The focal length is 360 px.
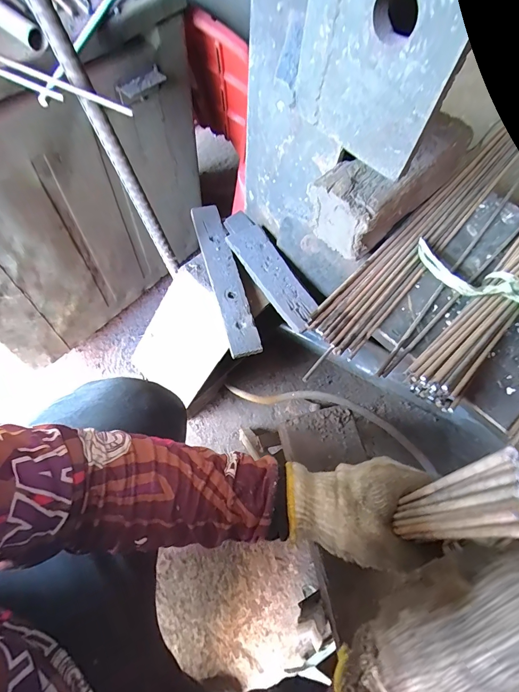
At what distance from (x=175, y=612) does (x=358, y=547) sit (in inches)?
19.78

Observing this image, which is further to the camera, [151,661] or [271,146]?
[271,146]

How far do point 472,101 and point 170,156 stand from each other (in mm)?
1227

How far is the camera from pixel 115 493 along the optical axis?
0.940 ft

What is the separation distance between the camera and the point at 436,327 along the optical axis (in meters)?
0.416

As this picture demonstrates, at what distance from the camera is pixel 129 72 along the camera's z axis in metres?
0.521

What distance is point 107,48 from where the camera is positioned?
464mm

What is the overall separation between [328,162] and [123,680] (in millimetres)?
590

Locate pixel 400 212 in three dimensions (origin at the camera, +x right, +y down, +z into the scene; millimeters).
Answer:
(181, -172, 469)

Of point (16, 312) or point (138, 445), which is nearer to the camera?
point (138, 445)

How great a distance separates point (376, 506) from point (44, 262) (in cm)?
57.7

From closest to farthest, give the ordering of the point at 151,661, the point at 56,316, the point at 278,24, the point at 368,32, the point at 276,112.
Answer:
the point at 368,32, the point at 151,661, the point at 278,24, the point at 276,112, the point at 56,316

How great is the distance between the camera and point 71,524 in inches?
10.73

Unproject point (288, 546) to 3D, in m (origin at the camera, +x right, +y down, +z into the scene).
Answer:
(0.053, 0.372, 0.675)

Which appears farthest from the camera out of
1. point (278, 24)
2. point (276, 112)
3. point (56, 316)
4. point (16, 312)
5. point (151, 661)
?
point (56, 316)

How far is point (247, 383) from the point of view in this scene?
0.807 m

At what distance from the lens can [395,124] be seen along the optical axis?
27.9 cm

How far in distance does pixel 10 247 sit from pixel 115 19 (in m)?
0.329

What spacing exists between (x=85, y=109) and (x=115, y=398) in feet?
1.127

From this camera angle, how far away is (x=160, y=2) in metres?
0.490

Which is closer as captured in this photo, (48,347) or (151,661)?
(151,661)

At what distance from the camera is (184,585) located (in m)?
0.644

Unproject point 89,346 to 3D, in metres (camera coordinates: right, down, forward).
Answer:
(-0.386, 0.000, 0.829)
